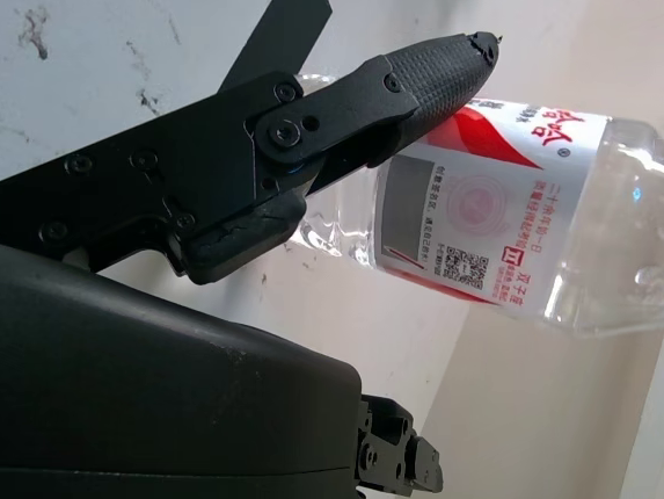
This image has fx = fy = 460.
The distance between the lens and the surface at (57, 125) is 0.105 meters.
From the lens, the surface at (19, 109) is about 0.097 meters away.
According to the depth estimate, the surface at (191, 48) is 0.132 meters from the camera.
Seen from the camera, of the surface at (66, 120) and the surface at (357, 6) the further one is the surface at (357, 6).
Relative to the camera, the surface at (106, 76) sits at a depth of 0.112 meters.
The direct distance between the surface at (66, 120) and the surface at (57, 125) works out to 0.003 meters.
